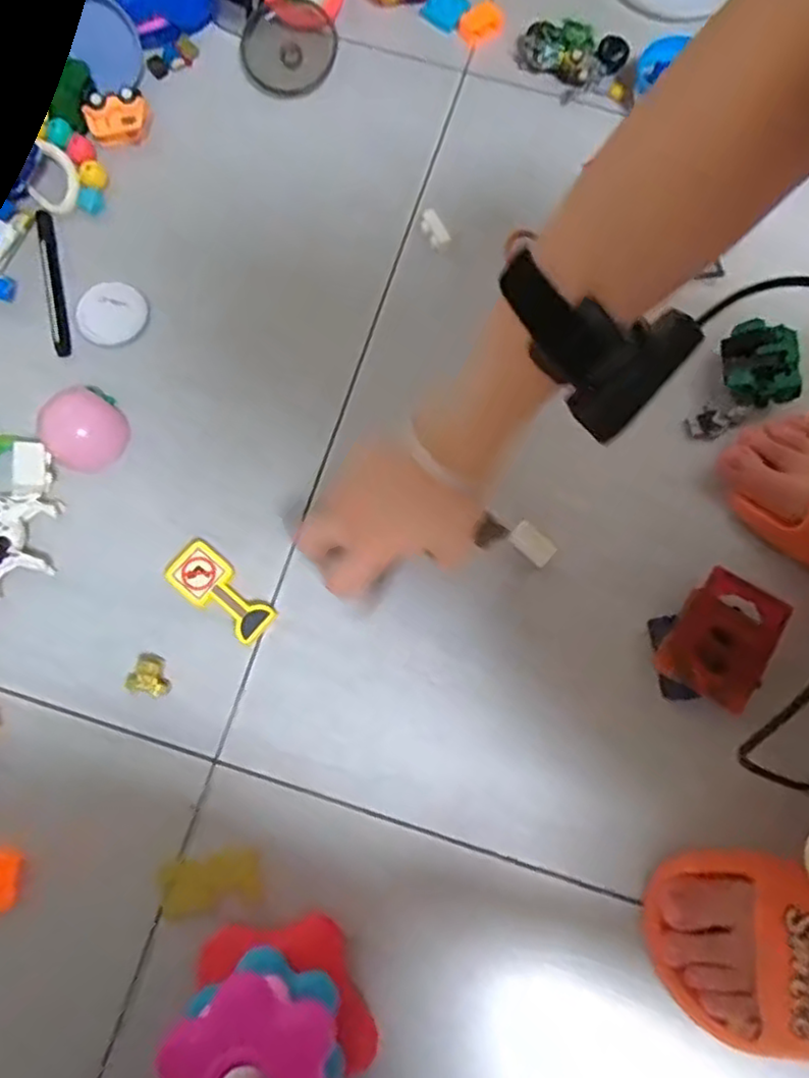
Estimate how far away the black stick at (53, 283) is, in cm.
54.0
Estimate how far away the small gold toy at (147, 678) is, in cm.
46.8
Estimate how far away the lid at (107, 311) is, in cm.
53.3
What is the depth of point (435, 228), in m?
0.542
